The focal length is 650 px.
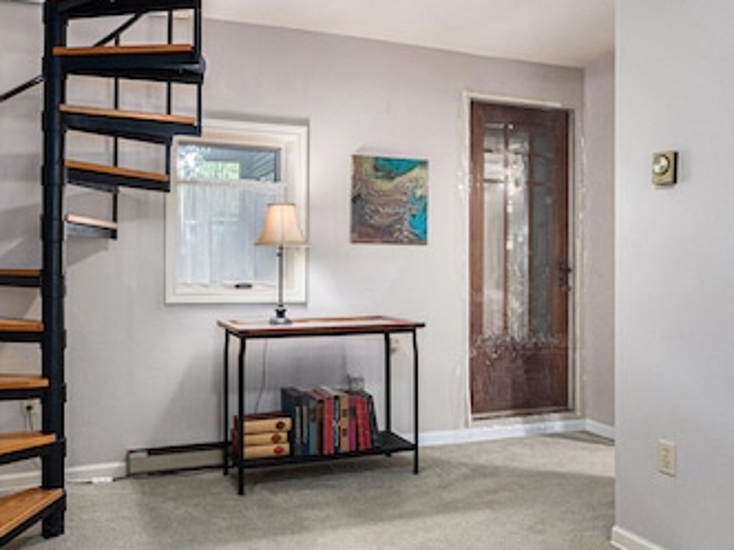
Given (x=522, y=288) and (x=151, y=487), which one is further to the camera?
(x=522, y=288)

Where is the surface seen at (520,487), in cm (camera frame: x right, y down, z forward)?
(76, 107, 342)

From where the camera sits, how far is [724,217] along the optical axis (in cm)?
236

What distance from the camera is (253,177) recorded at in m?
3.69

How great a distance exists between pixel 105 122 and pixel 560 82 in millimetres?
3135

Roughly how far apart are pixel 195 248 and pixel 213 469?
121cm

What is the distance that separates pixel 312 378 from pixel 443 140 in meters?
1.72

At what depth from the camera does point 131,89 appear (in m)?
3.31

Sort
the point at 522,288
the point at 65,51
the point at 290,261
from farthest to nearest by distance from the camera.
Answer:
the point at 522,288 → the point at 290,261 → the point at 65,51

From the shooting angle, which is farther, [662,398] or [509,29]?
[509,29]

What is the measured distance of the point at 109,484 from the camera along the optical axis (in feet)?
10.6

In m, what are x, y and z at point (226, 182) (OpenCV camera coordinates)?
(-0.81, -0.53, 3.61)

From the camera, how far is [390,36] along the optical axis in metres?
3.91

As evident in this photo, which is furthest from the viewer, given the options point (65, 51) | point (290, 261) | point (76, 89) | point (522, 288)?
point (522, 288)

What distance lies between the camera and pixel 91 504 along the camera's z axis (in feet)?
9.73

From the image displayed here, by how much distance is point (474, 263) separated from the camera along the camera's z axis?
433 cm

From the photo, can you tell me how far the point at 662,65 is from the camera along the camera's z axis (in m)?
2.56

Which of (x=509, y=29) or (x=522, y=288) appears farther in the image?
(x=522, y=288)

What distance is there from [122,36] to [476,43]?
2.11 metres

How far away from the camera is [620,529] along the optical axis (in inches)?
109

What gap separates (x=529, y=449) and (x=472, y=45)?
8.29ft

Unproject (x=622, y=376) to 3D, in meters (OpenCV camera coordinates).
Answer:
(1.03, 0.41, 2.78)

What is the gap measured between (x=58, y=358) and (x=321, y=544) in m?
1.32
